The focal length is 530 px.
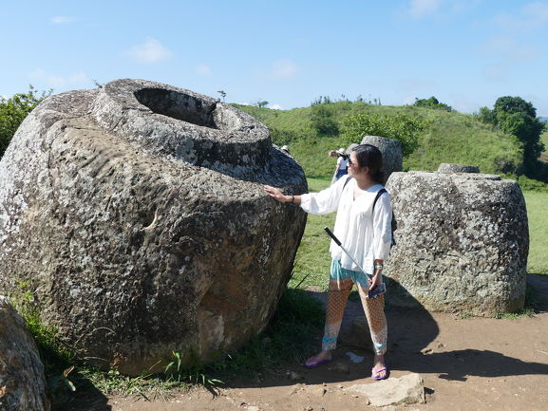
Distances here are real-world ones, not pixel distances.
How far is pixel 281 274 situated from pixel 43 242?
2.04 m

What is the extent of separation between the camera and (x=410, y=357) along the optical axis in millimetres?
5267

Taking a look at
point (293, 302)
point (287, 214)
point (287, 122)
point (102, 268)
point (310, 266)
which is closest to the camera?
point (102, 268)

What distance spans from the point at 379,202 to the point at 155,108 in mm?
2815

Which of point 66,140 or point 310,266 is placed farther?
point 310,266

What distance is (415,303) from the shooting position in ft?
22.2

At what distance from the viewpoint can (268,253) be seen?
444 cm

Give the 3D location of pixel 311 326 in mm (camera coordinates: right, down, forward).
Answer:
(387, 1271, 5552)

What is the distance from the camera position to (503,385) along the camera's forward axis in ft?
15.2

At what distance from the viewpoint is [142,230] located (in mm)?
3916

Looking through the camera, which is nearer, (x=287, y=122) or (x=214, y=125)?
(x=214, y=125)

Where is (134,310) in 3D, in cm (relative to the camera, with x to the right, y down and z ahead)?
(-105, 79, 397)

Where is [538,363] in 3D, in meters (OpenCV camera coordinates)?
(2.58, 1.54, 5.22)

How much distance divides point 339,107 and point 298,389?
3386 centimetres

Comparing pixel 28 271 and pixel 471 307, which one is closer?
pixel 28 271

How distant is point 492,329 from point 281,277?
2.85 metres

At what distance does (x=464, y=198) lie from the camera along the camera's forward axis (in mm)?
6613

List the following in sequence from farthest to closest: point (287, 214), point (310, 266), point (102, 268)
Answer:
point (310, 266), point (287, 214), point (102, 268)

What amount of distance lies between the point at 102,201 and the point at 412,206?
418 cm

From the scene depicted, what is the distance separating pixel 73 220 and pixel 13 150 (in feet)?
3.63

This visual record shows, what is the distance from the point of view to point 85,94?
17.6ft

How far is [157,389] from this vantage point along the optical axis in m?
4.03

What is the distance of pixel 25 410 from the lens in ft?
9.95
